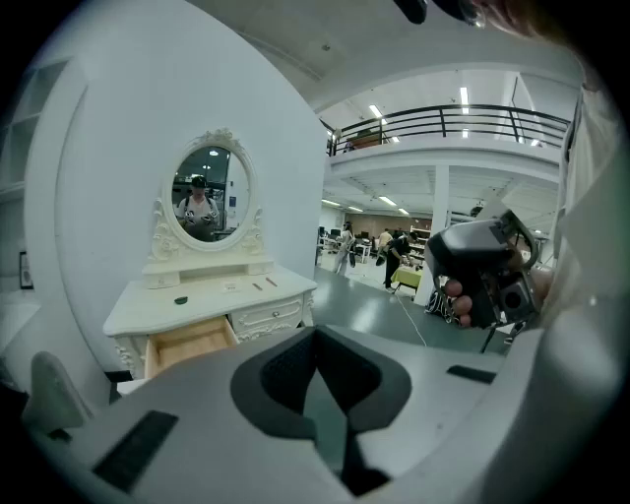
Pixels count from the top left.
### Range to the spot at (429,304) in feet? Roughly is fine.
6 feet

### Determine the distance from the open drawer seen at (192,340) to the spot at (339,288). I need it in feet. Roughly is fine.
8 feet

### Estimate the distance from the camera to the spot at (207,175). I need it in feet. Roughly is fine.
2 feet

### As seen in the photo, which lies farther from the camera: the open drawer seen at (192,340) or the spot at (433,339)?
The spot at (433,339)

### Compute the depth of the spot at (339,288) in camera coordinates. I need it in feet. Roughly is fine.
9 feet

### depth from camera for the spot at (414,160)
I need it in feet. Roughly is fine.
7 feet

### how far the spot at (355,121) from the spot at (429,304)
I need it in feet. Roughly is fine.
14 feet

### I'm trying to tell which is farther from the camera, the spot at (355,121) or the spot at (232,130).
The spot at (355,121)

